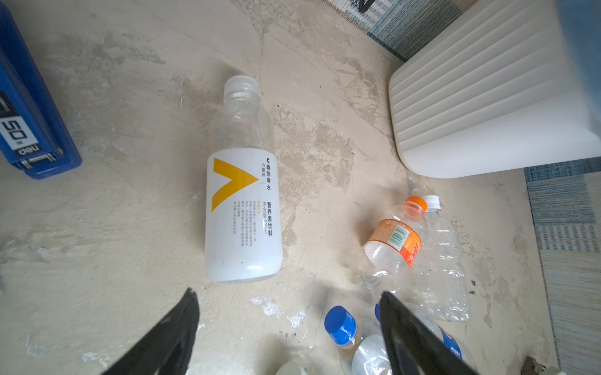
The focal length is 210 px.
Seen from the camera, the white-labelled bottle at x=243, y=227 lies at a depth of 16 cm.
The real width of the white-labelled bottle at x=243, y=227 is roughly 6 cm.
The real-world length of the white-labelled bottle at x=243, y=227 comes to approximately 18 cm.
